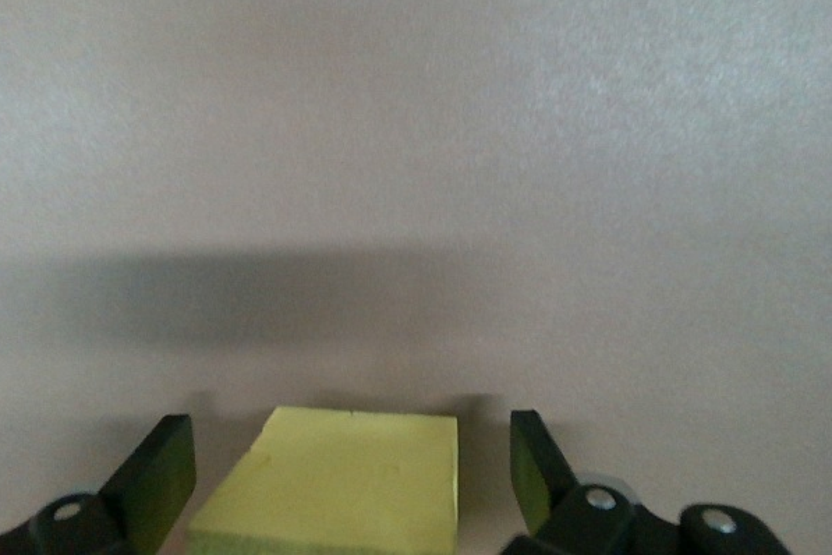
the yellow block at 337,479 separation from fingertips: 3 cm
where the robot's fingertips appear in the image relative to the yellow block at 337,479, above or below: above
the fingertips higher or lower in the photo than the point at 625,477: higher
